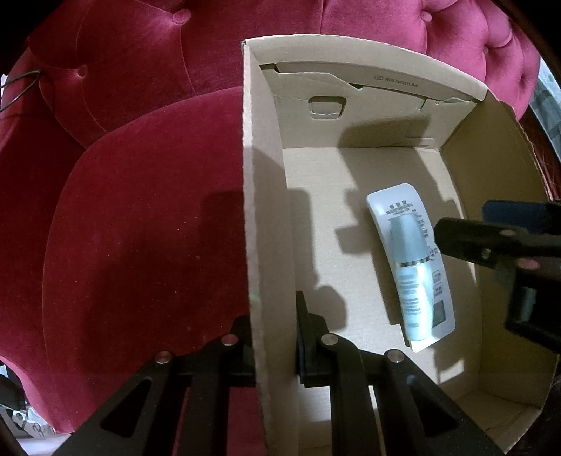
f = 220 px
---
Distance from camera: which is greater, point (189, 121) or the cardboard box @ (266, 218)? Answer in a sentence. It would be point (189, 121).
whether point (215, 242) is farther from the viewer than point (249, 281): Yep
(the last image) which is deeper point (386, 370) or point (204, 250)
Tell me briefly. Point (204, 250).
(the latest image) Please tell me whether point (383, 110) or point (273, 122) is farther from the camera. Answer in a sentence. That would be point (383, 110).
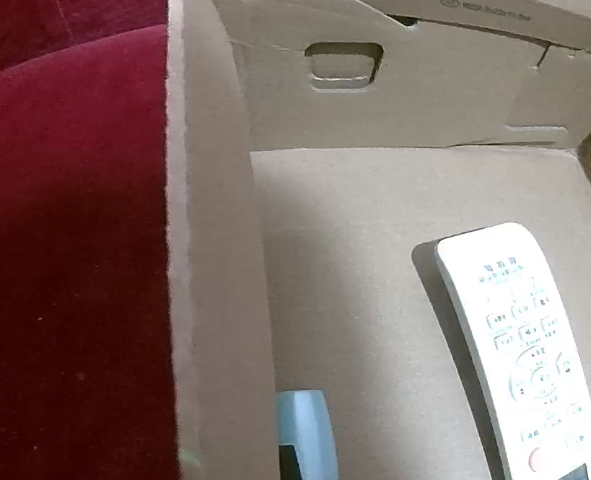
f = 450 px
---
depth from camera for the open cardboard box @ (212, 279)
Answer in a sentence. The depth is 2.7in.
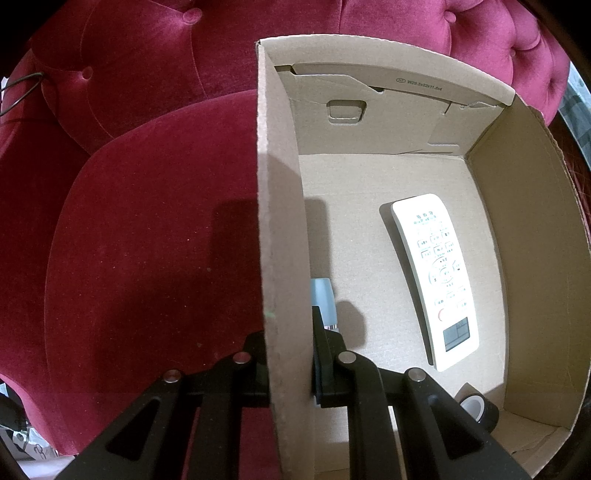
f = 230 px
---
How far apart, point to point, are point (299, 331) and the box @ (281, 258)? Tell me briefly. roughly 1.0in
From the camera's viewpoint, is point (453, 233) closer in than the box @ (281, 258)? Nope
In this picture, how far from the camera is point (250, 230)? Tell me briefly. Roughly 7.1in.
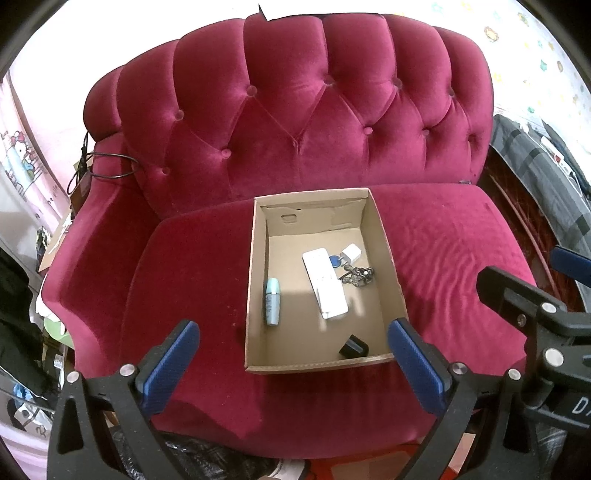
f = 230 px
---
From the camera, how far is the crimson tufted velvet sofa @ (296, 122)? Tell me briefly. Somewhere near 18.1in.
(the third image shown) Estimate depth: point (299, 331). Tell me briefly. 2.7in, roughly.
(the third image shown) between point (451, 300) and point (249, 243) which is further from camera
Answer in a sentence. My answer is point (249, 243).
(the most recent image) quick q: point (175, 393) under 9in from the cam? Nope
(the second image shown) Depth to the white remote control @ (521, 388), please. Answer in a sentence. I'd say 5.6in.
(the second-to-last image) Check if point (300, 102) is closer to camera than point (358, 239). Yep
